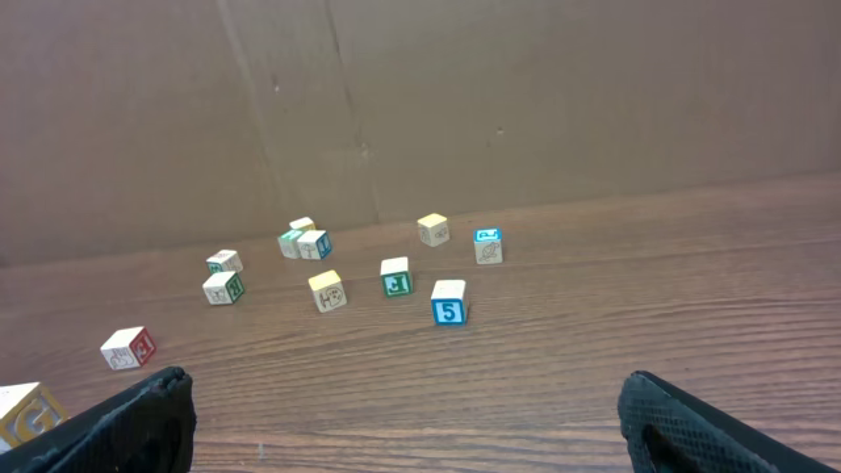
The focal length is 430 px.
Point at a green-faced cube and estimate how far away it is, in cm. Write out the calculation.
Position in the image: (396, 275)
Edge pixels: (393, 259), (399, 296)
Apparent size = sqrt((399 - 393)^2 + (296 - 259)^2) = 37 px
True size: about 4.0 cm
Distance = focal length * true size / apparent size = 430 * 4.0 / 37 = 46.5 cm
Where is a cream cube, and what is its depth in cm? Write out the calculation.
Position in the image: (325, 283)
Edge pixels: (321, 273), (334, 308)
Apparent size = sqrt((334 - 321)^2 + (308 - 273)^2) = 37 px
True size: about 4.0 cm
Distance = focal length * true size / apparent size = 430 * 4.0 / 37 = 46.5 cm
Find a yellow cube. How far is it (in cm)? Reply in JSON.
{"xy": [33, 413], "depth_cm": 22.5}
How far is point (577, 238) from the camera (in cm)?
50.5
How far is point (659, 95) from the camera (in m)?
0.528
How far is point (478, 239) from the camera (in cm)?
48.2
